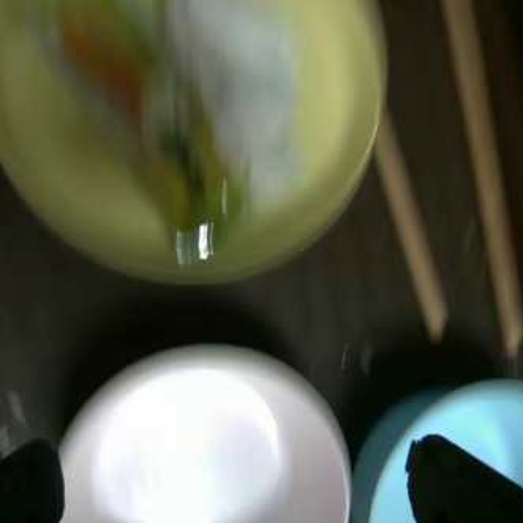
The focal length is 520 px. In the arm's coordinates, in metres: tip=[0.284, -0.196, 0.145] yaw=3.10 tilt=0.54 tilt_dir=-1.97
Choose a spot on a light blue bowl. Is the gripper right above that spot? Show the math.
Light blue bowl: pixel (506, 419)
Spot straight below the gripper: (165, 371)
Error right in the picture ≈ 0.168 m
Error up in the picture ≈ -0.025 m
Picture right, in the arm's axes = (cos(yaw), sin(yaw)) = (cos(3.10), sin(3.10)) = (-0.999, 0.042)
Picture up, in the arm's axes = (-sin(yaw), cos(yaw)) = (-0.042, -0.999)
Move = error right · picture right + error up · picture up = 0.168 · (-0.999, 0.042) + (-0.025) · (-0.042, -0.999) = (-0.167, 0.032) m
Goal = tip + move = (0.284, -0.196) + (-0.167, 0.032) = (0.117, -0.164) m
Length of the move = √((-0.167)² + 0.032²) = 0.170 m
Lined up (within 0.02 m)? 0.170 ≥ 0.02, so no
